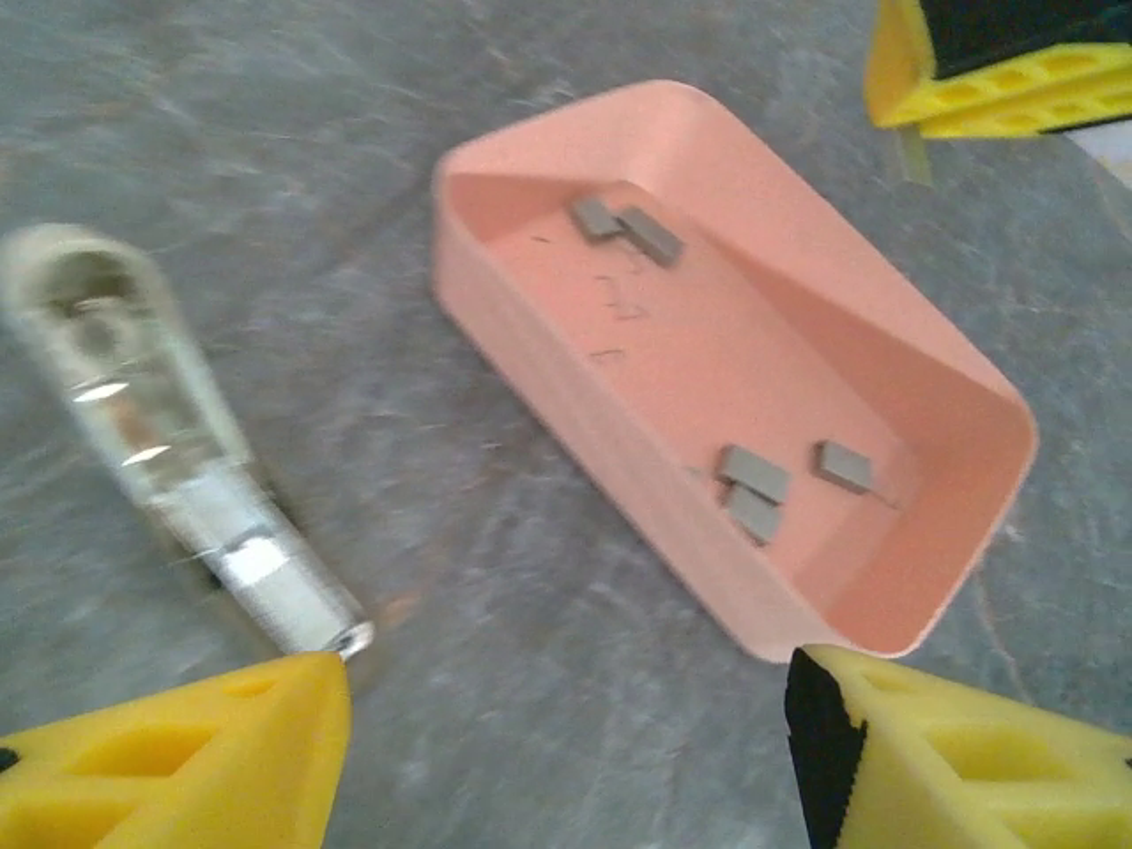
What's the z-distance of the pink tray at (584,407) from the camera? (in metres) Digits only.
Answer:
0.189
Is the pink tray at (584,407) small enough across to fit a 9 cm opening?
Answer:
No
